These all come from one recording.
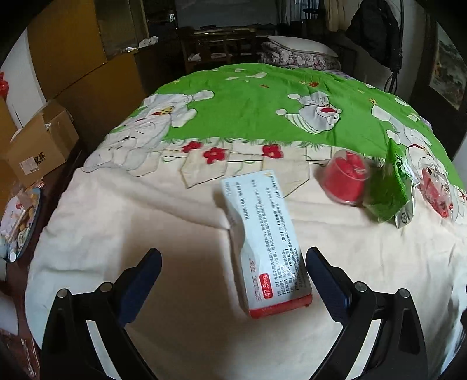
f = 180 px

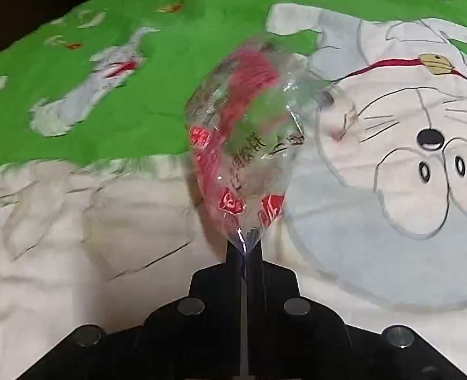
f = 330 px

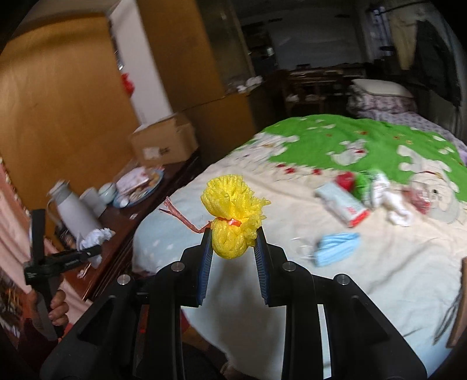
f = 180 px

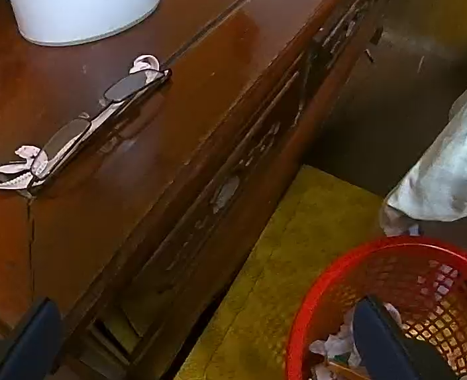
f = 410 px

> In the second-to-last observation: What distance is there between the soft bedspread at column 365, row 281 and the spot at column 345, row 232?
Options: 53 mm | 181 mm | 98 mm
98 mm
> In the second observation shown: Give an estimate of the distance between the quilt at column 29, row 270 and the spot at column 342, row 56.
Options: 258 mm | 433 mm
258 mm
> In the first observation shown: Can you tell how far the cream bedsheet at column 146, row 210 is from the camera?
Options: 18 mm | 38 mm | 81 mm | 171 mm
171 mm
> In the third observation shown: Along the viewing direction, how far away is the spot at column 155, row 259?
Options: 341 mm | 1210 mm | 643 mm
341 mm
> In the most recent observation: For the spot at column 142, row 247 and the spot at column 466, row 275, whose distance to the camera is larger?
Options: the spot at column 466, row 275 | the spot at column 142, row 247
the spot at column 466, row 275
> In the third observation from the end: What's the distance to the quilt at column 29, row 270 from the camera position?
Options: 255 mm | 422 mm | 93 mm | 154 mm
154 mm
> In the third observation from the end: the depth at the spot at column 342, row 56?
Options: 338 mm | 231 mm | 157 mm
231 mm
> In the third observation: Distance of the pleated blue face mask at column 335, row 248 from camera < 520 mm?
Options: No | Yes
Yes
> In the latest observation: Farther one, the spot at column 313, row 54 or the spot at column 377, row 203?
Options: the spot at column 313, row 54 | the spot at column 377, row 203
the spot at column 377, row 203
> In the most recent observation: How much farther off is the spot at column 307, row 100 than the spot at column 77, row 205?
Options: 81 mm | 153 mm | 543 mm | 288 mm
288 mm
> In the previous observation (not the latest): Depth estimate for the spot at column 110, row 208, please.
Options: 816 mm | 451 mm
816 mm
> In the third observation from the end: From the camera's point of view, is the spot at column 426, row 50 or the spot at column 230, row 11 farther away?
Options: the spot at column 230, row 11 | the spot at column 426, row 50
the spot at column 230, row 11
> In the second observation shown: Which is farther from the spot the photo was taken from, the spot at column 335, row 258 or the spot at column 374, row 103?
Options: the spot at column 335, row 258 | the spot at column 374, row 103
the spot at column 374, row 103
